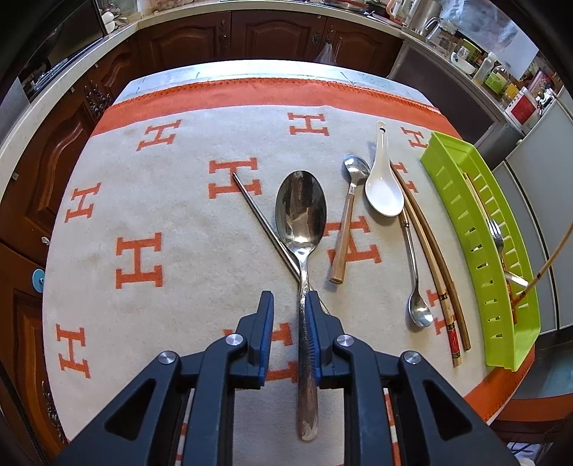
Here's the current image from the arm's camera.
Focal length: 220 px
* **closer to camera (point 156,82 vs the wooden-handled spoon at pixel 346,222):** The wooden-handled spoon at pixel 346,222
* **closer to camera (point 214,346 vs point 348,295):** Point 214,346
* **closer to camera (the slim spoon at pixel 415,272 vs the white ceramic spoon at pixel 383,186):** The slim spoon
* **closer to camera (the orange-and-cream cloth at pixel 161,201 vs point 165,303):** Point 165,303
